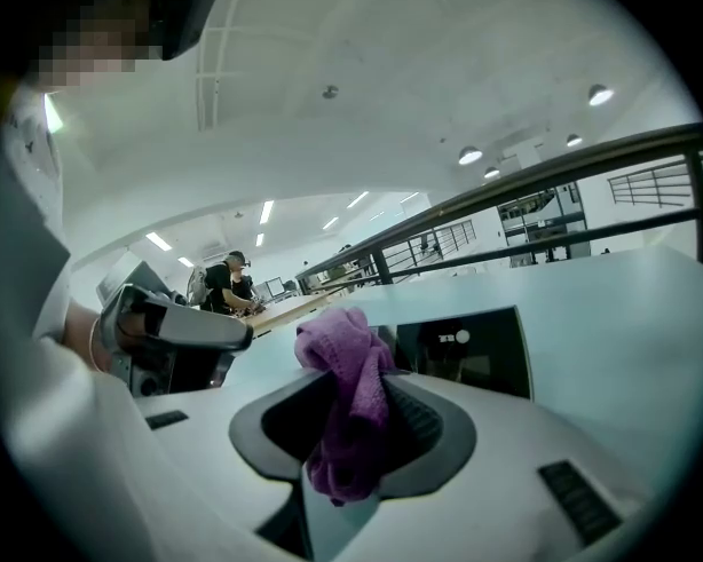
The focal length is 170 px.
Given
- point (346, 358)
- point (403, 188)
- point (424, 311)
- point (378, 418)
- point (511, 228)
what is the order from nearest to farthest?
1. point (378, 418)
2. point (346, 358)
3. point (424, 311)
4. point (403, 188)
5. point (511, 228)

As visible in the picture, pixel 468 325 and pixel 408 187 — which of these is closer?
pixel 468 325

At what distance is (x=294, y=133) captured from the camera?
2.063 m

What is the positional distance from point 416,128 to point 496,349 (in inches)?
168.46

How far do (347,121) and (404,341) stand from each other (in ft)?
11.755

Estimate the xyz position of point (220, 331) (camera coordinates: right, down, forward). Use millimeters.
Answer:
(-107, 41, 118)

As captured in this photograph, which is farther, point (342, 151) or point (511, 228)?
point (511, 228)

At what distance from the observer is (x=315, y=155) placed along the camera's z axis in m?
2.307

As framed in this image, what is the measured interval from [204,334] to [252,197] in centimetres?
247.4

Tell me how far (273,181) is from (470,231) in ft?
20.639

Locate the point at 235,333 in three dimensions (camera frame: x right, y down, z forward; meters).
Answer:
(-0.095, 0.043, 0.123)

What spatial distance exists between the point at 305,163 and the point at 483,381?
2955mm

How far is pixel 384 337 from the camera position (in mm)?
147

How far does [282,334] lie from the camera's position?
624mm

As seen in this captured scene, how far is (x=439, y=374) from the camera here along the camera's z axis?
0.344ft

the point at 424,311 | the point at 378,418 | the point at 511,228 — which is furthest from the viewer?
the point at 511,228

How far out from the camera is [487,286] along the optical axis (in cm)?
37.5

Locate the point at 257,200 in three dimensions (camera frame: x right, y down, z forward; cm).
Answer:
(-128.1, -108.5, 205.2)

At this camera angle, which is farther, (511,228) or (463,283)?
(511,228)

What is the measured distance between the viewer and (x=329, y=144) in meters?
2.361

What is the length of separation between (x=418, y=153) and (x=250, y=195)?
366.9 cm

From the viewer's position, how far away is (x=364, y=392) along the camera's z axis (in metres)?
0.088

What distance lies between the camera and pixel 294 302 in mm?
1555
